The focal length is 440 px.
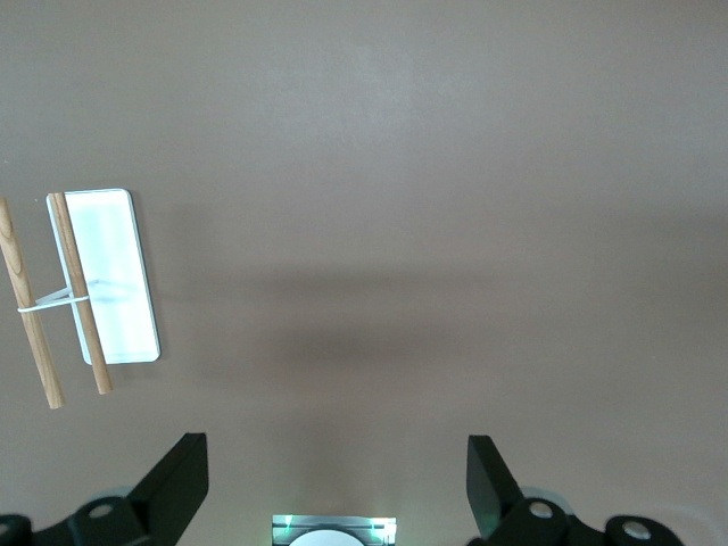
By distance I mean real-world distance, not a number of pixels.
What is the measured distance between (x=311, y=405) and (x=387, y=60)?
0.47m

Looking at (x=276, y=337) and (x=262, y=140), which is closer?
(x=262, y=140)

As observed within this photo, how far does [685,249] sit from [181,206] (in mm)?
670

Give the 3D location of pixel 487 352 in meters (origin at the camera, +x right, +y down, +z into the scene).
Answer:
(0.169, 0.105, 0.622)

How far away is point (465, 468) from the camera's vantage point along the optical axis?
0.67 m

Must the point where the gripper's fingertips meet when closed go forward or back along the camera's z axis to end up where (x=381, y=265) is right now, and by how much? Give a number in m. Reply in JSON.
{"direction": "forward", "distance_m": 0.426}

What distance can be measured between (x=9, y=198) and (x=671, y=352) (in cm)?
92.4

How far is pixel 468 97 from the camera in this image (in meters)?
0.54

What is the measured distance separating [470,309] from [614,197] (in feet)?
0.78

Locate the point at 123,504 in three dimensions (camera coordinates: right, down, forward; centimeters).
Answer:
(-6.0, 5.6, 10.8)

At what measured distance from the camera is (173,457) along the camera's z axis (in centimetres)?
13.0

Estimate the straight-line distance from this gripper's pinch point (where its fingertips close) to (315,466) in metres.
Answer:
0.56

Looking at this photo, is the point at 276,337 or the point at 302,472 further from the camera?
the point at 302,472

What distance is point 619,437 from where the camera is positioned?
0.66m

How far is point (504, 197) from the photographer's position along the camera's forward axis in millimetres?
568

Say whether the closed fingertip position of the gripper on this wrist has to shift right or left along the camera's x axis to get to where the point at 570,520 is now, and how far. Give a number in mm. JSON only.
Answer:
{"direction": "right", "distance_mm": 57}

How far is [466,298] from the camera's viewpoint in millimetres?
602

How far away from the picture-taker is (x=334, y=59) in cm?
52.9

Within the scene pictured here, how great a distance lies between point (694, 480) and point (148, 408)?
0.83 m

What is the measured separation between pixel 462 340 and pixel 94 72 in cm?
58.1

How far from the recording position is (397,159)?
55.7 cm

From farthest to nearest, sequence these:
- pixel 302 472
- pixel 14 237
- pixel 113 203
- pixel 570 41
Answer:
pixel 302 472 → pixel 113 203 → pixel 570 41 → pixel 14 237

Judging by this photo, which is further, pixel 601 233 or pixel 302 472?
pixel 302 472

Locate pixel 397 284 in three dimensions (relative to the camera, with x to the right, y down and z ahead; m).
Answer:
(0.040, 0.009, 0.598)

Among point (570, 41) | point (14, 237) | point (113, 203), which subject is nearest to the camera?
point (14, 237)

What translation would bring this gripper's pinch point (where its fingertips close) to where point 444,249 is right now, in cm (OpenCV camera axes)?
(11.2, -10.0, 42.1)

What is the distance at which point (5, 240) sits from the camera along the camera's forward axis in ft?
1.47
